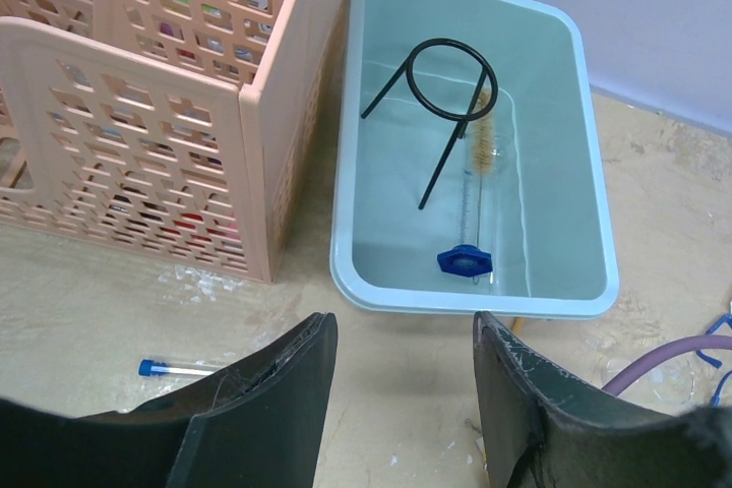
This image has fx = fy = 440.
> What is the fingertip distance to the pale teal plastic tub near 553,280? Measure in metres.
The gap is 0.273 metres.
